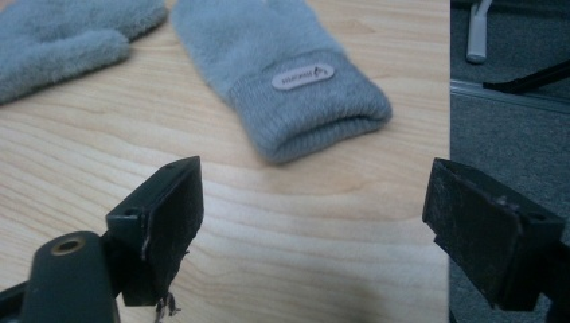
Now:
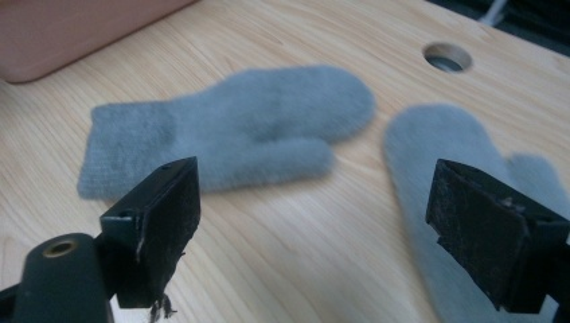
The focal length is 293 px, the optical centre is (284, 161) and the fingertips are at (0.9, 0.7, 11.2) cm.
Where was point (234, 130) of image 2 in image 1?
[12, 34]
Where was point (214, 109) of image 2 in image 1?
out of view
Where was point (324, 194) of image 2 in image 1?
[128, 71]
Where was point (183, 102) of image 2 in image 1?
out of view
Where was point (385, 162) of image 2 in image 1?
[178, 38]
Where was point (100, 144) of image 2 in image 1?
out of view
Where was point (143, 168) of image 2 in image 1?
out of view
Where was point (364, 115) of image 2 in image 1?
[150, 8]
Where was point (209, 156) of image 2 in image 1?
out of view
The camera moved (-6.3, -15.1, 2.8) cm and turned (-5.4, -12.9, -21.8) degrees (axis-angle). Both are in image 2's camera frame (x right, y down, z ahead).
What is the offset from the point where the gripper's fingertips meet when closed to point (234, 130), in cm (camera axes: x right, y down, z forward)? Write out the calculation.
Match in image 1: (12, 34)
Lens distortion: small
Corrected for the turn = (12, 34) rotated by (5.4, 12.9, 21.8) degrees = (164, -53)
Disparity in y = -53 − 130 = -183 px
Pixels from centre = -53 − 161 = -214 px
Depth = (focal length × move down − pixels from centre × move ahead) / disparity = (293 × (-15.1) − (-214) × 2.8) / (-183) = (-4424.3 − (-599.2)) / (-183) = -3825.1 / (-183) = 20.9 cm
Right of the camera = (x − centre x) × depth / focal length = (234 − 284) × 20.9 / 293 = -3.6 cm
Down from the camera = (y − centre y) × depth / focal length = (130 − 161) × 20.9 / 293 = -2.2 cm
From the fingertips = (right, down, depth) − fingertips = (-3.6, -2.2, 20.9) − (0.9, 0.7, 11.2) = (-4.5, -2.9, 9.7) cm
If I closed now, would that point be between the fingertips? no
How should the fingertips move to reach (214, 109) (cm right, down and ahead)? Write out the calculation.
Match in image 1: out of view, so can't triangulate
Depth ≈ 22.5 cm
Right of the camera = (x − centre x) × depth / focal length = (214 − 284) × 22.5 / 293 = -5.4 cm
Down from the camera = (y − centre y) × depth / focal length = (109 − 161) × 22.5 / 293 = -4.0 cm
From the fingertips = (right, down, depth) − fingertips = (-5.4, -4.0, 22.5) − (0.9, 0.7, 11.2) = (-6.3, -4.7, 11.3) cm
If I closed now, would that point be between the fingertips? no
